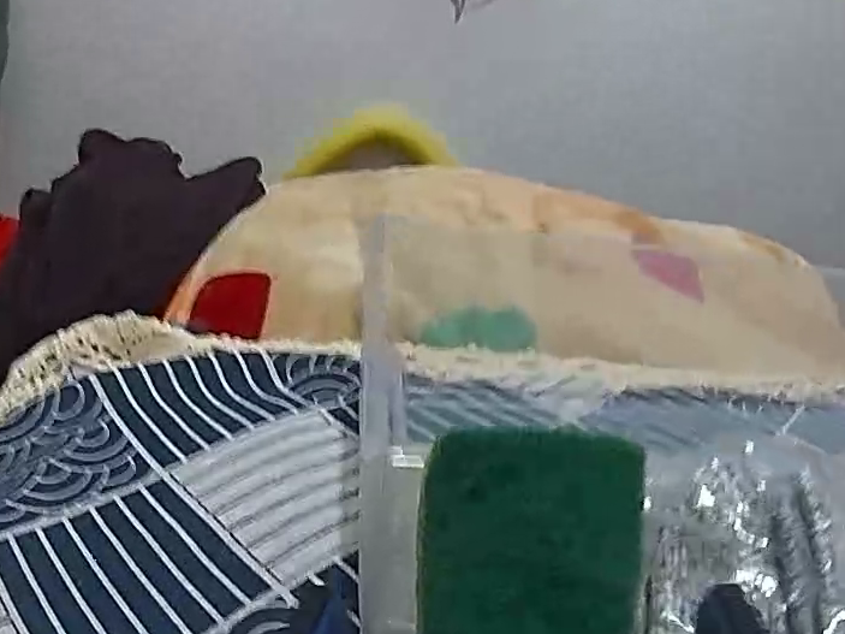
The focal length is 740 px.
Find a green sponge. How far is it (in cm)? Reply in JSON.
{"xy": [528, 519], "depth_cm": 11.4}
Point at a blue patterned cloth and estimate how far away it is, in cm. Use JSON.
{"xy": [154, 513], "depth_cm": 22.2}
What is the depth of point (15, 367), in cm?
28.9
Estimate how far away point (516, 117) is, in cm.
145.2
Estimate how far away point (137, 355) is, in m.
0.322
